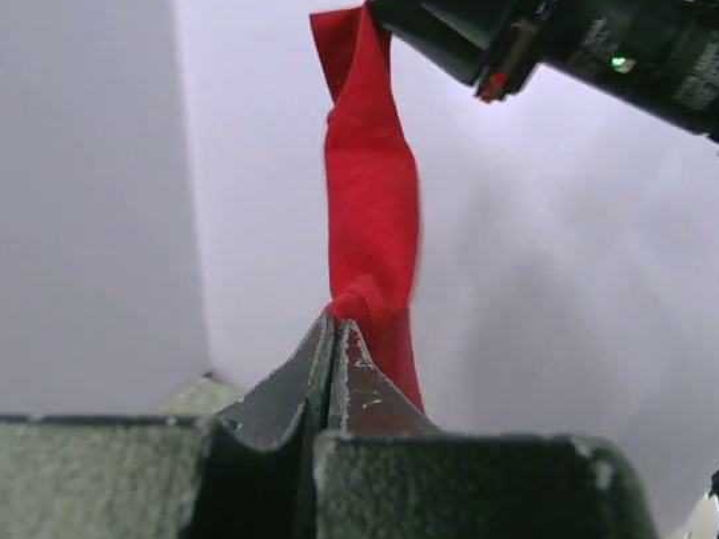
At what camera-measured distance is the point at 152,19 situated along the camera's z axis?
76.1 centimetres

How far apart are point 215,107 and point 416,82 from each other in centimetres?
34.4

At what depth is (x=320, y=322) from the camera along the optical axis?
0.455ft

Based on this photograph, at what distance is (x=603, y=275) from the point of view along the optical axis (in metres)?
0.629

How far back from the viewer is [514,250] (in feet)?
2.204

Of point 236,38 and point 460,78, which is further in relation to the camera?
point 236,38

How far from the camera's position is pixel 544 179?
616 mm

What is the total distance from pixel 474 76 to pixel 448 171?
37.8 centimetres

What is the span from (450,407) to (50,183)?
2.142ft

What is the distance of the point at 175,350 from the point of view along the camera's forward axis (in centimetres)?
96.2

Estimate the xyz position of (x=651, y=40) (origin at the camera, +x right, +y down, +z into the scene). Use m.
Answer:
(0.146, -0.115, 0.259)

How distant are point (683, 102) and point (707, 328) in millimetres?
428

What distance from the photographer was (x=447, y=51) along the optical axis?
303 mm

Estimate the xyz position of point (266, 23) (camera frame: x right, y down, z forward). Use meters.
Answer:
(-0.130, -0.342, 0.721)

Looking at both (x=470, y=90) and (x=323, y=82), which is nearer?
(x=470, y=90)

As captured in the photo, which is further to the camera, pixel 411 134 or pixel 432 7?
pixel 411 134

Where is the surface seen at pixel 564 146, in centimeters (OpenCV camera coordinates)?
(23.3, -14.0, 59.0)

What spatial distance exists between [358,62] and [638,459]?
26.41 inches

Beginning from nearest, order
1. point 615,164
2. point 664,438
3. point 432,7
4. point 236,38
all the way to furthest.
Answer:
1. point 432,7
2. point 615,164
3. point 664,438
4. point 236,38

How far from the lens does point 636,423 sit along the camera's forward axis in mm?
683

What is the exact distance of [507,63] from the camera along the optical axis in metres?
0.280

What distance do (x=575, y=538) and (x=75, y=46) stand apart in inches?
31.61

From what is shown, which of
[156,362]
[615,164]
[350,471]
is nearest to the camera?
[350,471]
